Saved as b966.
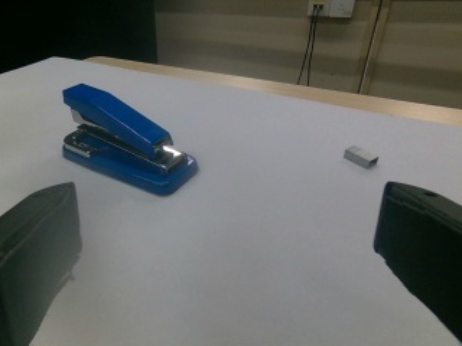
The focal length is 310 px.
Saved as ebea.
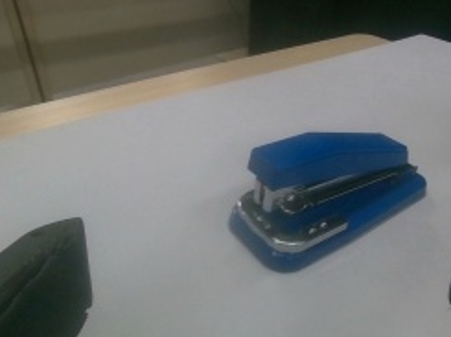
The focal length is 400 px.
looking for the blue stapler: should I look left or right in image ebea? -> Right
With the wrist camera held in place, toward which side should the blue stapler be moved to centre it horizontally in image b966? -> Right
